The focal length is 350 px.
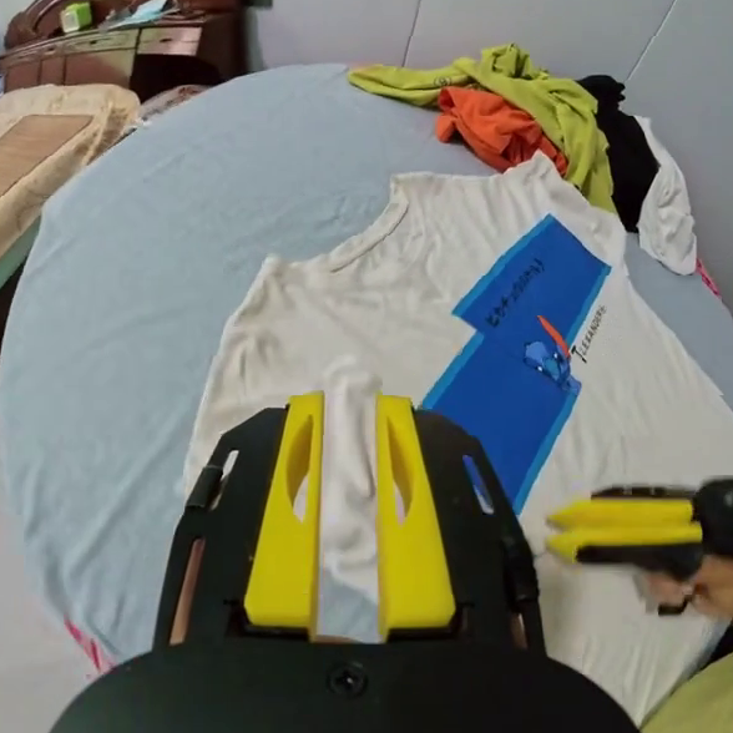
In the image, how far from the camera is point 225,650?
4.2 cm

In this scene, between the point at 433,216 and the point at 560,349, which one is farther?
the point at 433,216

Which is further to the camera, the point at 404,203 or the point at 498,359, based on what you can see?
the point at 404,203

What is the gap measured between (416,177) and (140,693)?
0.545 metres

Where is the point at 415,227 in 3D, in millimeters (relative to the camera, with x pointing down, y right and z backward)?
(-180, 64, -437)

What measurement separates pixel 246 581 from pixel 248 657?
0.019 meters

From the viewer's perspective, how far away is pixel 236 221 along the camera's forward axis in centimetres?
39.8

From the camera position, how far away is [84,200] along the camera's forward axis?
0.388m

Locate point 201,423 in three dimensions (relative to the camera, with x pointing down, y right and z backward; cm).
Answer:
(4.7, -14.4, -28.3)

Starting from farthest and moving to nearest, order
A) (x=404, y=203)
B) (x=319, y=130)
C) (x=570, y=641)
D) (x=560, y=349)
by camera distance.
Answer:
1. (x=319, y=130)
2. (x=404, y=203)
3. (x=560, y=349)
4. (x=570, y=641)

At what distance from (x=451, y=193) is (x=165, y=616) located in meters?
0.558

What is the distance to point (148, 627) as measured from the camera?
202mm

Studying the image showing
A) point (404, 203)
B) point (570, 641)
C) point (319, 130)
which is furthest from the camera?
point (319, 130)

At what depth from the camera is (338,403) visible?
12.45 inches

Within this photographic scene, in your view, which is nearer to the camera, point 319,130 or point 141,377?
point 141,377

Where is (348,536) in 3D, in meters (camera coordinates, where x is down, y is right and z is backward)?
(0.138, -0.014, -0.265)

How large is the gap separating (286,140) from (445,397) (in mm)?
465

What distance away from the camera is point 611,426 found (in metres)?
0.365

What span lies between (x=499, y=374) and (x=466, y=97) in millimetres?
523

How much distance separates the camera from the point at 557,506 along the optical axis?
31.1 centimetres

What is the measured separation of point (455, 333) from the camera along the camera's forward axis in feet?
1.234

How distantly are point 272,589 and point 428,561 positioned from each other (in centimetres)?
3.3

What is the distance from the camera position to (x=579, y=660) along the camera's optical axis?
24.2cm
